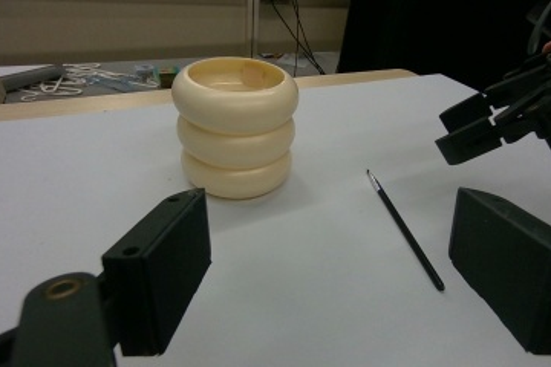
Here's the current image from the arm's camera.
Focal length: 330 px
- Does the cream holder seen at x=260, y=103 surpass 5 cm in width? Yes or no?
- yes
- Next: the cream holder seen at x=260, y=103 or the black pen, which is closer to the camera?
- the cream holder
